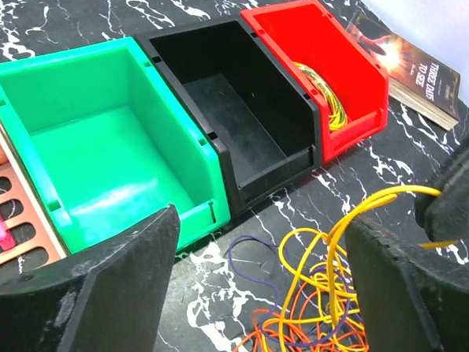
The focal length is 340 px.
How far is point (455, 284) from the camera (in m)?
0.071
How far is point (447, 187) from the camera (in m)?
0.106
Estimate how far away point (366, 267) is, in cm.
11.7
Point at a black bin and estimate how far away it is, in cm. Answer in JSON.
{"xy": [252, 110], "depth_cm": 40.1}
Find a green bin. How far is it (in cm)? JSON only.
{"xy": [118, 155], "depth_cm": 32.7}
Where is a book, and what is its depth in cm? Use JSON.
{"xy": [424, 80], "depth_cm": 53.3}
